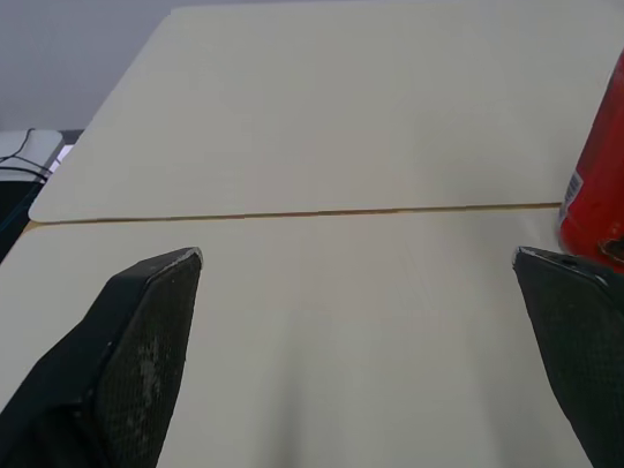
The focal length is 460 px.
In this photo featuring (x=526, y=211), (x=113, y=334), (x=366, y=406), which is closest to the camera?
(x=113, y=334)

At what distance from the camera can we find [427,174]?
0.290 meters

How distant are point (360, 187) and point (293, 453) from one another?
16.4 cm

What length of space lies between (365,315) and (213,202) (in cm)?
12.6

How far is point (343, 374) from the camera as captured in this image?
0.634 feet

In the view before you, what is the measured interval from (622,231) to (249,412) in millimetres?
177

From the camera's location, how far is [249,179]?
30.0 centimetres

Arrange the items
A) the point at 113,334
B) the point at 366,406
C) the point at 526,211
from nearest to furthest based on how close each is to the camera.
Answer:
the point at 113,334
the point at 366,406
the point at 526,211

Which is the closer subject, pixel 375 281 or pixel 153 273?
pixel 153 273

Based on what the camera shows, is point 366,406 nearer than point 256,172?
Yes

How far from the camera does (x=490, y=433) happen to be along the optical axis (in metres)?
0.167

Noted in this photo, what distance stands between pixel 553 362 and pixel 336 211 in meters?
0.191

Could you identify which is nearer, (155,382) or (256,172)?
(155,382)

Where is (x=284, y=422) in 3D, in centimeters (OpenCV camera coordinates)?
(-1.1, 7.4, 18.0)

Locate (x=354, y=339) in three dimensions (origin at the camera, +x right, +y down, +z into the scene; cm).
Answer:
(1.9, 4.7, 20.5)

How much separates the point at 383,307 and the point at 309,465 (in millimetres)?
78

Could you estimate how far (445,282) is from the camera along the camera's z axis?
0.738ft

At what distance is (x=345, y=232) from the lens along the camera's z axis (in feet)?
0.843

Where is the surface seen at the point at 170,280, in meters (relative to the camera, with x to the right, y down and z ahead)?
(-0.026, 0.008, 0.083)

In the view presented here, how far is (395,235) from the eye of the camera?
9.92 inches

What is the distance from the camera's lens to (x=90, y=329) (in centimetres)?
6.6

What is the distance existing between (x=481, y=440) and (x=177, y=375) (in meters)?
0.129

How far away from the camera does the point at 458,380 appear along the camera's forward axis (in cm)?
18.5
